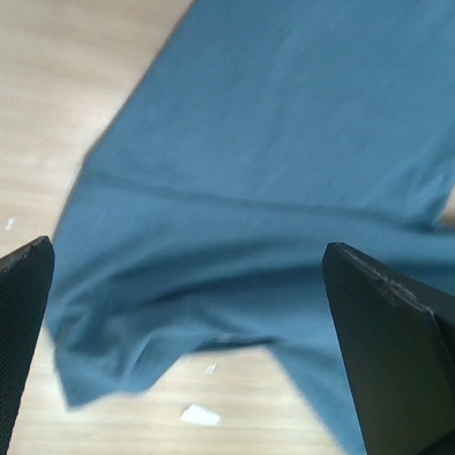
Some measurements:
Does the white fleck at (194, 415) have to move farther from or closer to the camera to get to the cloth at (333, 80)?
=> closer
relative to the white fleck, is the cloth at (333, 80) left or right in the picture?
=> right
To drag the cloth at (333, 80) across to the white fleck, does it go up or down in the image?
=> down
